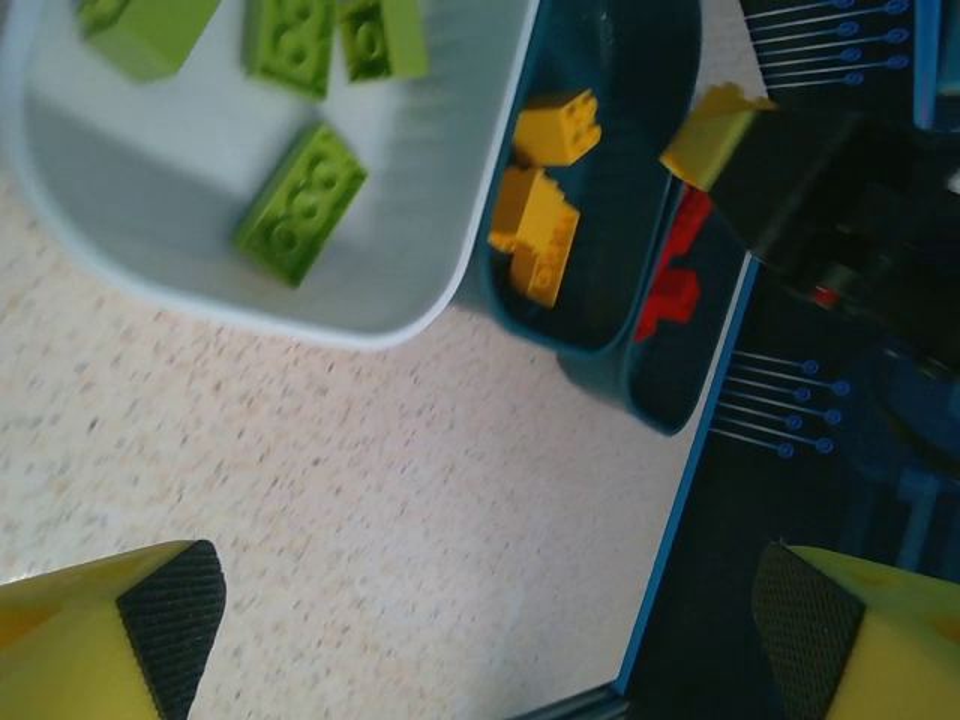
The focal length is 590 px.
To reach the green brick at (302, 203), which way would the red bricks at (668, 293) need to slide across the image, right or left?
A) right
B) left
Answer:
B
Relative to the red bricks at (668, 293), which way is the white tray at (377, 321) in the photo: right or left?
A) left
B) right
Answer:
A
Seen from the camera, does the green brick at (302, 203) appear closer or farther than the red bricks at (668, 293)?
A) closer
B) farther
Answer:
A
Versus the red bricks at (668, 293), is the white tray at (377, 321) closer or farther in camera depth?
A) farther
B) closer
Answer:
B
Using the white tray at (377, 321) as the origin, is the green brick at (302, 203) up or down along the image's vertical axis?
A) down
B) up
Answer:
B
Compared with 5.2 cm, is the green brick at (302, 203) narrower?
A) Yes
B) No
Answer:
A
